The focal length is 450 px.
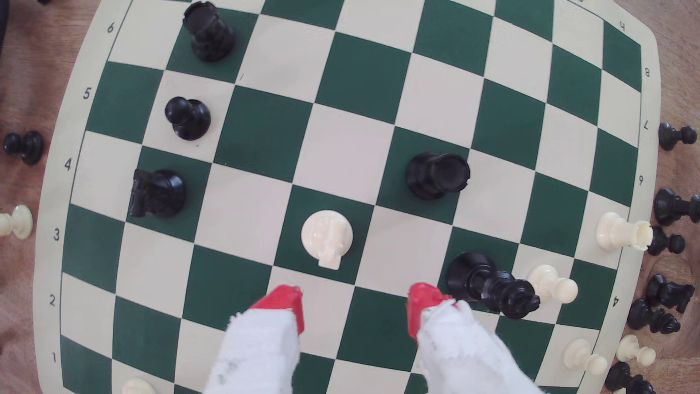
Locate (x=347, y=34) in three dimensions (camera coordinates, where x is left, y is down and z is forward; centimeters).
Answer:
(0.9, -8.3, 20.2)

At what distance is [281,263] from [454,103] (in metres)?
0.11

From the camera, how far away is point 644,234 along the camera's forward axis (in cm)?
19.3

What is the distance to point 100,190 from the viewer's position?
185 millimetres

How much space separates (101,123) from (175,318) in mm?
105

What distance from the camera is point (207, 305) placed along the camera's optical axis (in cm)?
19.5

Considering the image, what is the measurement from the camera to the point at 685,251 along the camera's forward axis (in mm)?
240

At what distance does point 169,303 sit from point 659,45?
0.35m

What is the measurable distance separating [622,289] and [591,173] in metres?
0.08

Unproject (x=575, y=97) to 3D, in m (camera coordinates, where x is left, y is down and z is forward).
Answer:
(-0.116, -0.061, 0.221)

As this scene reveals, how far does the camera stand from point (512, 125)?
8.47 inches

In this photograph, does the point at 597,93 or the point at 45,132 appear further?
the point at 597,93

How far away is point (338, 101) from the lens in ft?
0.66

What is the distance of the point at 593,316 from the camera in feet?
0.74

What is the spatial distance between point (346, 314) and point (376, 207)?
52 mm

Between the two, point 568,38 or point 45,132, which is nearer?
point 45,132

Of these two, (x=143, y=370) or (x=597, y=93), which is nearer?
(x=143, y=370)

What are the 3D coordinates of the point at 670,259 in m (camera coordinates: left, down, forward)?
(-0.208, 0.036, 0.238)

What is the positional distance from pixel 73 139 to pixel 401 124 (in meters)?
0.17

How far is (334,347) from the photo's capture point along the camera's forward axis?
204 millimetres

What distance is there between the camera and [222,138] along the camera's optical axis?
19.5cm
